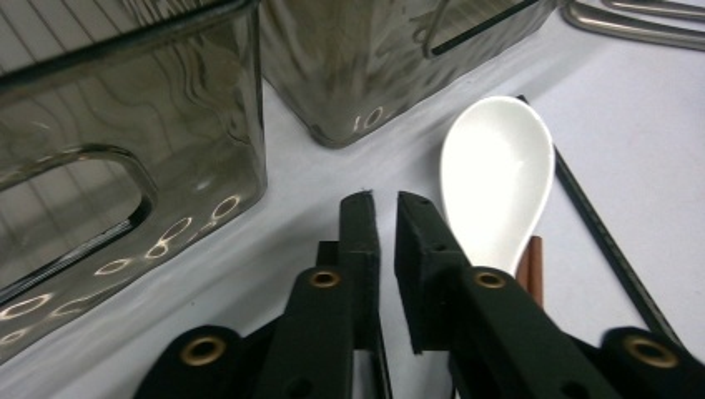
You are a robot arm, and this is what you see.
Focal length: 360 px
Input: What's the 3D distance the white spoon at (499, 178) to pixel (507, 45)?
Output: around 9.0 cm
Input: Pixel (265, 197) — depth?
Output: around 12.7 cm
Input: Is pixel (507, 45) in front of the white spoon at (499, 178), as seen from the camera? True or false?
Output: false
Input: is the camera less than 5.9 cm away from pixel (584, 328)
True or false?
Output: false
